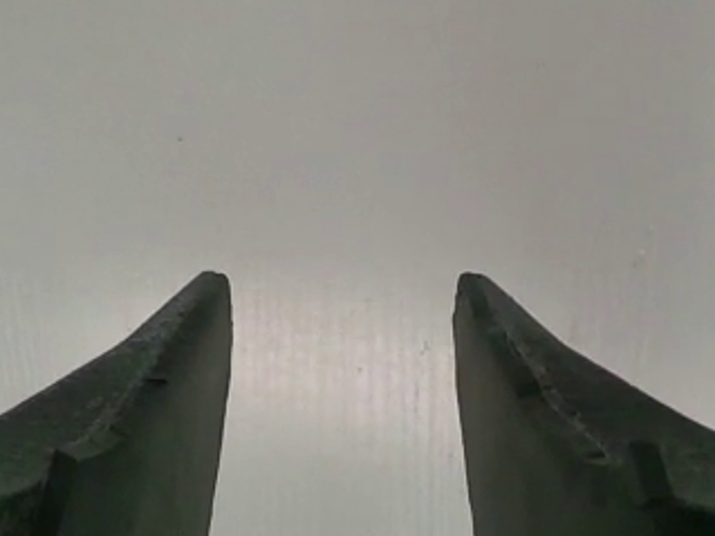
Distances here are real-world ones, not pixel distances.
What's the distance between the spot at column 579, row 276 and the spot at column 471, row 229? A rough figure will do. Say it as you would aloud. four centimetres
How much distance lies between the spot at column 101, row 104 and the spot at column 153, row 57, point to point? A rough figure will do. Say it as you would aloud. three centimetres
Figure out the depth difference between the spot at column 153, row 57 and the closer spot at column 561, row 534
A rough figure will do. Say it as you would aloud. twenty-two centimetres
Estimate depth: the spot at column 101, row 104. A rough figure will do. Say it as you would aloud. thirty-one centimetres
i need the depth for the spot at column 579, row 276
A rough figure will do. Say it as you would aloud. twenty-nine centimetres
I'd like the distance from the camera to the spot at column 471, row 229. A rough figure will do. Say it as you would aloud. twenty-nine centimetres
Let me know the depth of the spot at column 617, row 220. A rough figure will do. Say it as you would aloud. twenty-eight centimetres
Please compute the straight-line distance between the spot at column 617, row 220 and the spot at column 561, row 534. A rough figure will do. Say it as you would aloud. twenty-two centimetres
